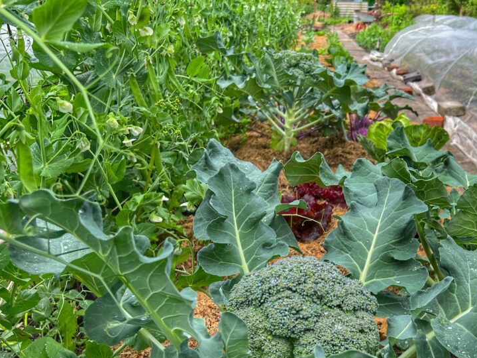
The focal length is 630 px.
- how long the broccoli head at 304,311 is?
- At full length, the broccoli head at 304,311 measures close to 17.7 centimeters.
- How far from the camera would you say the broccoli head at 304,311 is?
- Looking through the camera, the broccoli head at 304,311 is about 75.0 centimeters away.
